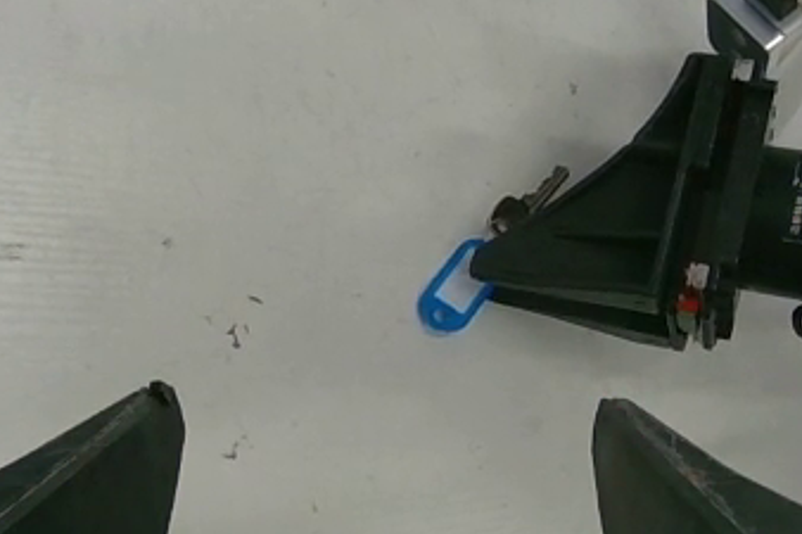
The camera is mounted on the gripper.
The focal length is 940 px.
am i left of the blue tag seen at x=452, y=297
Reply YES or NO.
YES

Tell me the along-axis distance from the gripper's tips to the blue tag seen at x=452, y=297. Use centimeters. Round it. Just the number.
17

